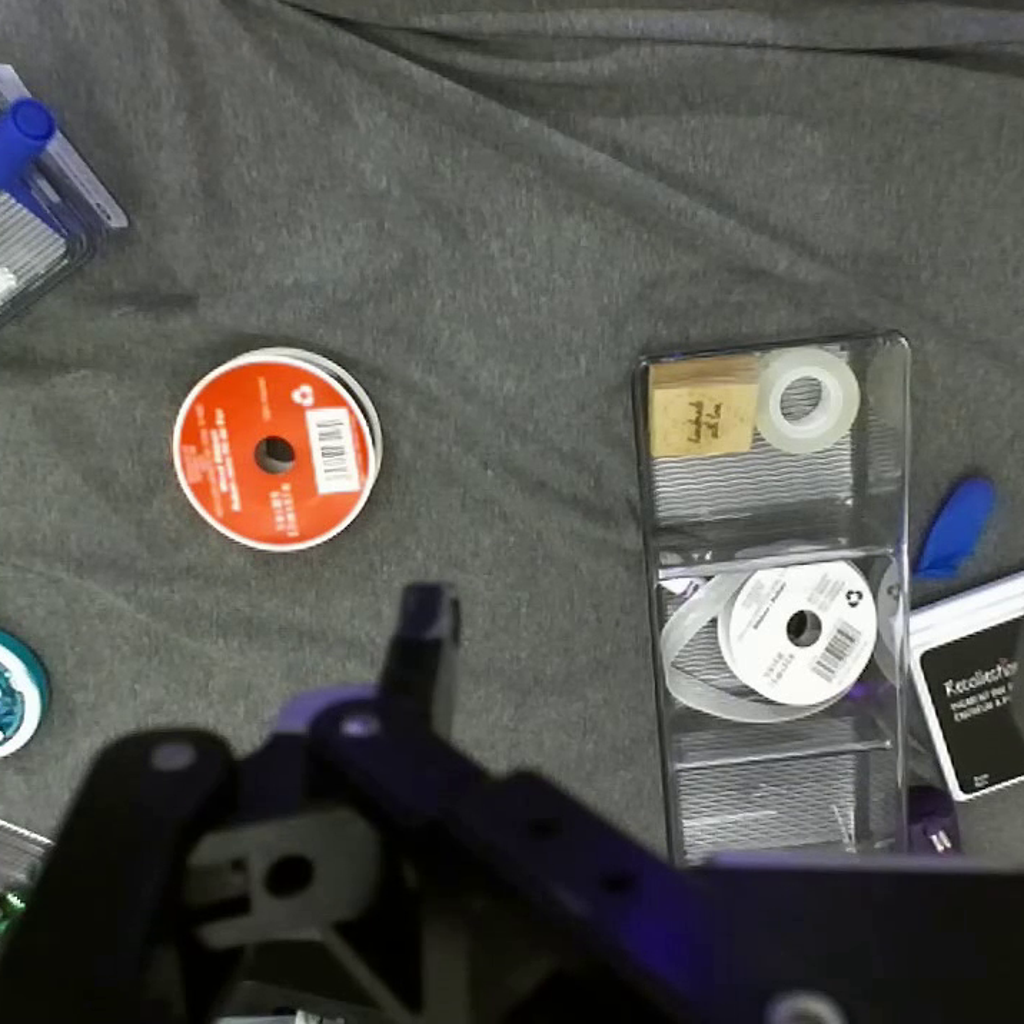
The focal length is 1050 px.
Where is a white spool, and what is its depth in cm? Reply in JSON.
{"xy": [803, 435], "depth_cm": 53.7}
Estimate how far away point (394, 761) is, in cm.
10.8
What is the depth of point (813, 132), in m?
0.495
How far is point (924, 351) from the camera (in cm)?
53.3
